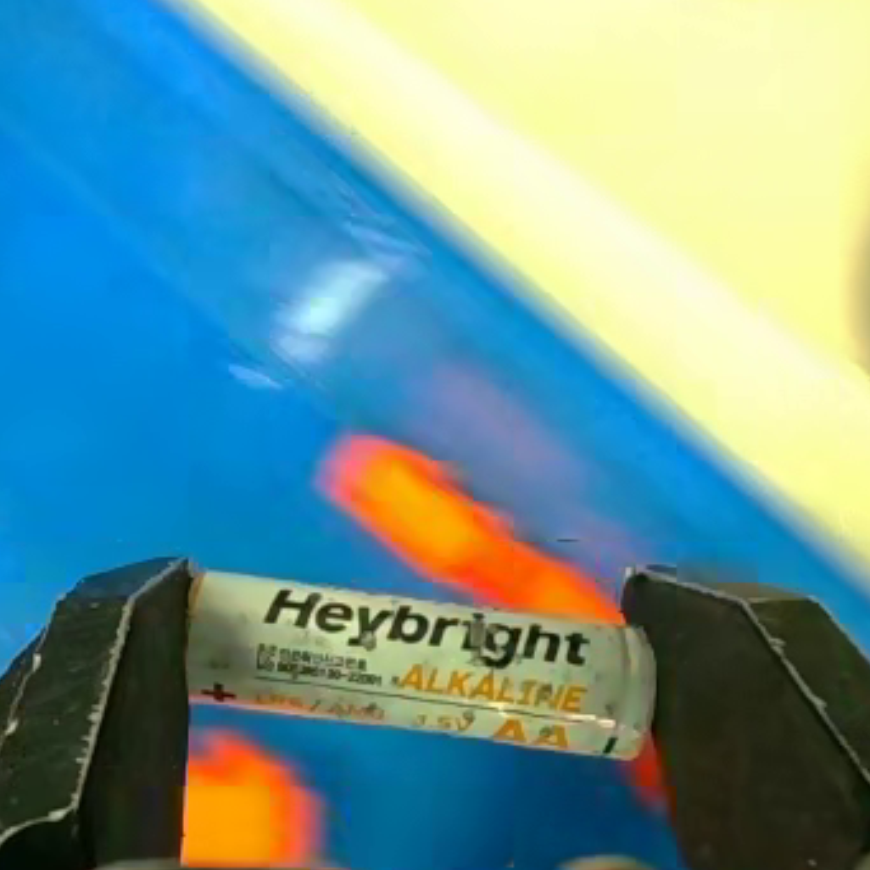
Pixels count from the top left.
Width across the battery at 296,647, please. Around 0.013 m
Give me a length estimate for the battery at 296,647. Around 0.046 m
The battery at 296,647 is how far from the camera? Around 0.101 m
